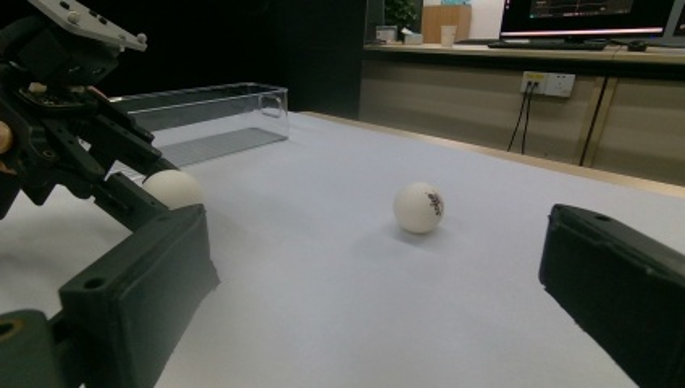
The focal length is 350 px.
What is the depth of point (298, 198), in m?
0.34
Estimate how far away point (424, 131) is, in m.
1.72
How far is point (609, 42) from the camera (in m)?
1.38
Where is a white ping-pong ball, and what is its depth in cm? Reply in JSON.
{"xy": [419, 206], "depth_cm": 26.0}
